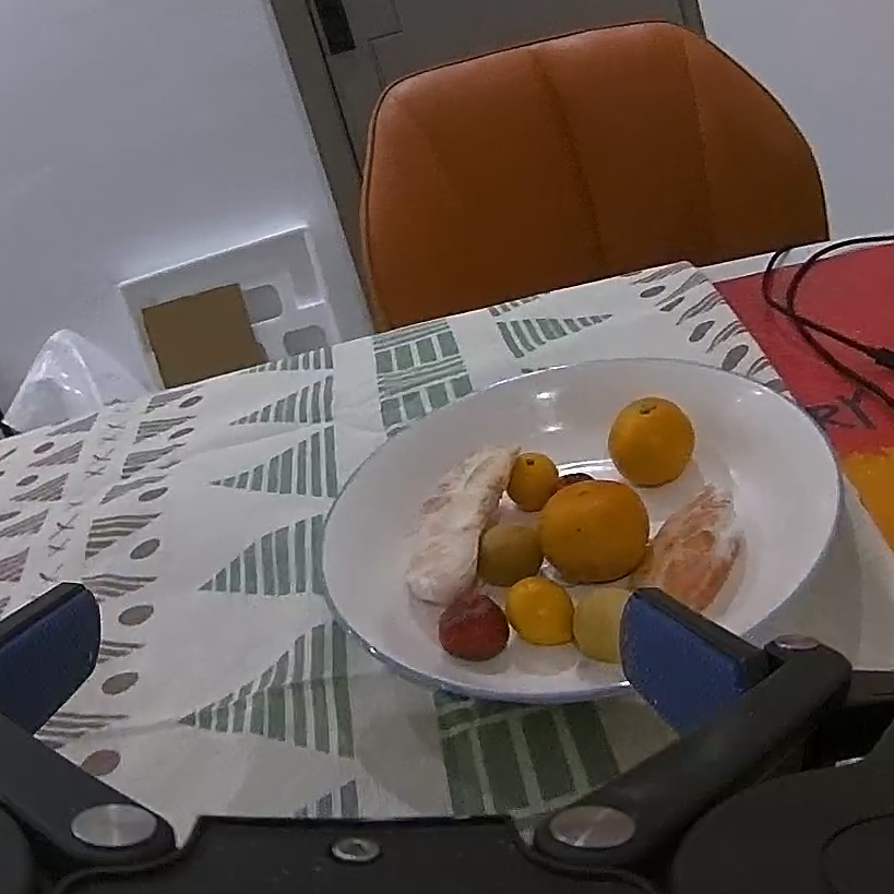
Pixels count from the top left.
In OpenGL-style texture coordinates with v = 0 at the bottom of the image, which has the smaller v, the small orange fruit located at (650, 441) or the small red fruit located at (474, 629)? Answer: The small red fruit
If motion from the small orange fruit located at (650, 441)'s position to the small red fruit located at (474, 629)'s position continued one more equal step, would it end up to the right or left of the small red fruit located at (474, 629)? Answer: Left
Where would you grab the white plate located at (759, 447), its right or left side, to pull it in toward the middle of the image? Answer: Left
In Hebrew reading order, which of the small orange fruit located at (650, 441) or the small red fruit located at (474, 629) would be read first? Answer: The small orange fruit
